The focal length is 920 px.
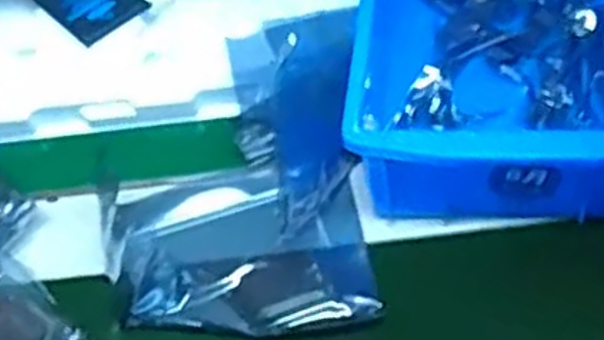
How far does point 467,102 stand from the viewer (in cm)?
41.4

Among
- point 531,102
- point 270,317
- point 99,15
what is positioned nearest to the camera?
point 270,317

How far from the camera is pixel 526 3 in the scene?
1.468 ft

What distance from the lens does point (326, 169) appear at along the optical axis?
15.95 inches

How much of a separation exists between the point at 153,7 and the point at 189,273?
157 millimetres

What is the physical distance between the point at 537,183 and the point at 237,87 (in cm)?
14.5

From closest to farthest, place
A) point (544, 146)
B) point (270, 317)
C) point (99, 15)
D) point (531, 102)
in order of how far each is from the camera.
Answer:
1. point (544, 146)
2. point (270, 317)
3. point (531, 102)
4. point (99, 15)

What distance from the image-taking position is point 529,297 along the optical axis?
38.9cm

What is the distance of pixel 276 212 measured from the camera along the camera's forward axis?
0.40 metres

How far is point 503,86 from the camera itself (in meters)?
0.42

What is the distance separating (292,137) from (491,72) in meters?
0.10

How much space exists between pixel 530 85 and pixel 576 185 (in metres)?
0.07

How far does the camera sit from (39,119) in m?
0.45

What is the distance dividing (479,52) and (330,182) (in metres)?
0.10

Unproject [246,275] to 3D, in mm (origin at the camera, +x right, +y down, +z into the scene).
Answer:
(-22, 43, 381)

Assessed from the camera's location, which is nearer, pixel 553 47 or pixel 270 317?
pixel 270 317

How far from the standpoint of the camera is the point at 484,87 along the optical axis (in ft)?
1.37

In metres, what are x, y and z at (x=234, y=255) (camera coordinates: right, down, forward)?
(-0.027, 0.036, 0.392)

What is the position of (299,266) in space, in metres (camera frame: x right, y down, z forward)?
(-0.001, 0.040, 0.386)

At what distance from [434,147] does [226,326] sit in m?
0.11

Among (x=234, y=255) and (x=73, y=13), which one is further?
(x=73, y=13)

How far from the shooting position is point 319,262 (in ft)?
1.27

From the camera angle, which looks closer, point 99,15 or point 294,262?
point 294,262
